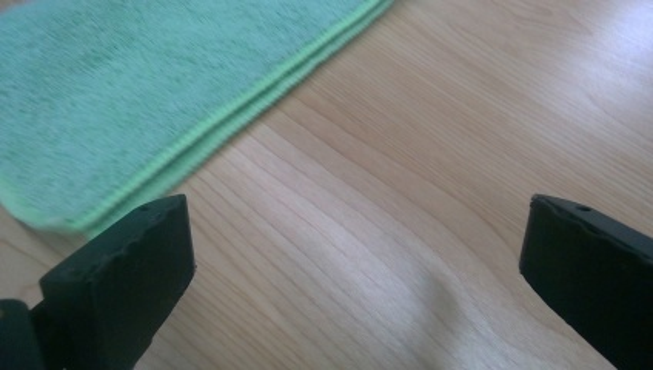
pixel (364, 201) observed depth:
6 inches.
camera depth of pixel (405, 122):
6 inches.
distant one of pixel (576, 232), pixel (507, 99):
Pixel (507, 99).
